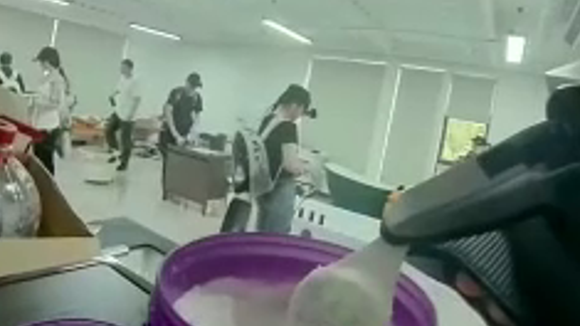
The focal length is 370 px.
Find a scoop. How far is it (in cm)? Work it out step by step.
Position in the image: (349, 297)
Edges: (297, 287), (393, 287)
Span in the image = 393 − 297 = 96 px
Real span ≈ 4.5 cm
Depth = focal length × real span ÷ span in the image = 370 × 4.5 ÷ 96 = 17.3 cm
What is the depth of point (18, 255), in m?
0.536
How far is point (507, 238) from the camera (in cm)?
17.2
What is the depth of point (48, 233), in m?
0.826
